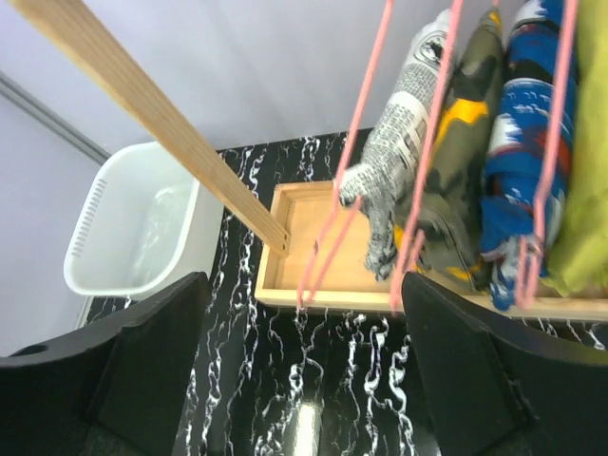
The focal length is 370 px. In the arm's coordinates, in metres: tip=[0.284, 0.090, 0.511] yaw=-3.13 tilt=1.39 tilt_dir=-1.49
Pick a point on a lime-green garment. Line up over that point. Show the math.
Lime-green garment: at (577, 261)
Where the gripper would land: (420, 394)
Error right in the image ~ 0.152 m
Error up in the image ~ 0.057 m
Image right, in the arm's axes = (cos(yaw), sin(yaw)) = (cos(-3.13), sin(-3.13)) = (-1.000, -0.012)
Image up, in the arm's axes = (-sin(yaw), cos(yaw)) = (0.012, -1.000)
Move = error right * image right + error up * image up = 0.152 * (-1.000, -0.012) + 0.057 * (0.012, -1.000) = (-0.151, -0.059) m
Target = tip + move = (0.284, 0.090) + (-0.151, -0.059) = (0.133, 0.031) m
Distance to move = sqrt((-0.151)**2 + (-0.059)**2) = 0.162 m
Lined up already (within 0.02 m)? 0.162 >= 0.02, so no
